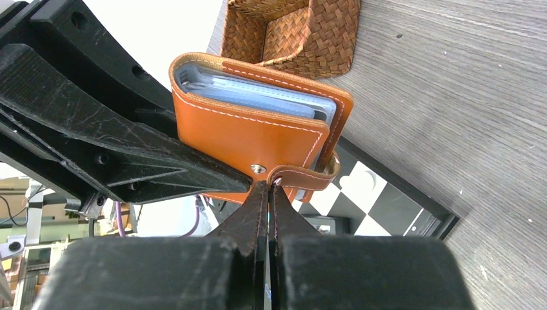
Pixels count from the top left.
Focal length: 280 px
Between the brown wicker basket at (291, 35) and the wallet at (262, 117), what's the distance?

about 34.0 cm

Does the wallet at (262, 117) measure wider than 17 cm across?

no

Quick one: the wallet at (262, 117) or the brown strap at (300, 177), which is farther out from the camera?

the brown strap

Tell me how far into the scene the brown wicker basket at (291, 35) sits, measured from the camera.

about 41.0 cm

